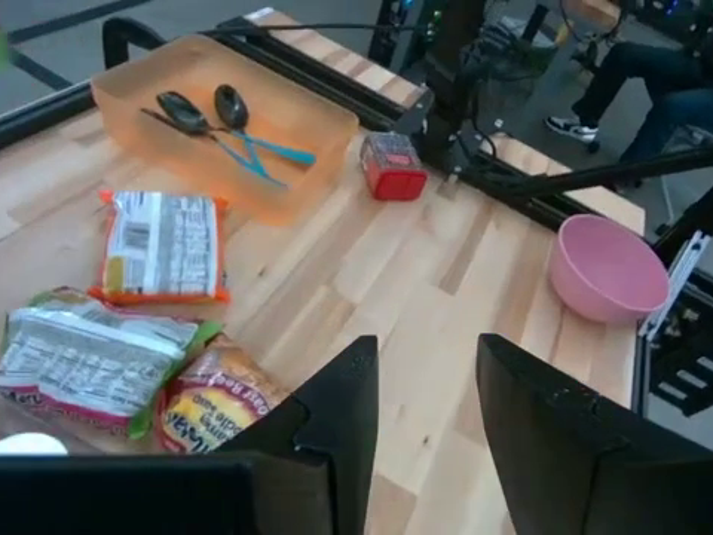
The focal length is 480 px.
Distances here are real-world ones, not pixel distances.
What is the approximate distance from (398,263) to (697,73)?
7.279 ft

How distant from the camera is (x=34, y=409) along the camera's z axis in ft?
1.175

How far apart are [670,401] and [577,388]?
872 millimetres

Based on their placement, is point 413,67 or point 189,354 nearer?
point 189,354

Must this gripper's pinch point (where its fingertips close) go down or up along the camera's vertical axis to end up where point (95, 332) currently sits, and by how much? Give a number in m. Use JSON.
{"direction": "down", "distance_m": 0.030}

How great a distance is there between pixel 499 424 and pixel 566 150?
2.857 m

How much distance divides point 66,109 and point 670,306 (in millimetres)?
837

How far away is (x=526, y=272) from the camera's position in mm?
618

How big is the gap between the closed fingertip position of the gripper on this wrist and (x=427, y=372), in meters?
0.390

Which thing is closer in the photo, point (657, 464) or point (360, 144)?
point (657, 464)

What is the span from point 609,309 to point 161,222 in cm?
49.3

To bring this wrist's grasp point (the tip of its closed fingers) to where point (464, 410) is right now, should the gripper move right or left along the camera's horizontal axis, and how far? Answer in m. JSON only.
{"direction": "right", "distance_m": 0.089}

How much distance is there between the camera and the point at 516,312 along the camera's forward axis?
56.8 centimetres

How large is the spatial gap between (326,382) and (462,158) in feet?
2.197

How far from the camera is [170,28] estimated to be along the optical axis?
2.390 metres

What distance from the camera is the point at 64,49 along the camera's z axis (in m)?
2.081

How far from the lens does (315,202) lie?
60.3 centimetres

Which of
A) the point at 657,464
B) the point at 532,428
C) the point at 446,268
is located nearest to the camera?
the point at 657,464

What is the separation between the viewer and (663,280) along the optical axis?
0.566 meters

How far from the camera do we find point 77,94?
0.599 meters

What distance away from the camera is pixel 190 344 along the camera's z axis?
40.4 cm

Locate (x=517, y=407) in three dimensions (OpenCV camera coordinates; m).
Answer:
(0.027, 0.024, 0.080)

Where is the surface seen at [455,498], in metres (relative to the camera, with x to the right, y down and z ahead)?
(0.086, 0.201, 0.410)

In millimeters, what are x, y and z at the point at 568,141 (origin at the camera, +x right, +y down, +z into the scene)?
(1219, -722, 2684)

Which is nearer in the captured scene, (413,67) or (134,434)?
(134,434)

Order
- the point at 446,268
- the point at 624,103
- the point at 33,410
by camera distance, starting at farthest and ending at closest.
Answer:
the point at 624,103 > the point at 446,268 > the point at 33,410

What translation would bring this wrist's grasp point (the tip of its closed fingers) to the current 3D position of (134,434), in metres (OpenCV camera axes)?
(-0.180, 0.102, 0.252)
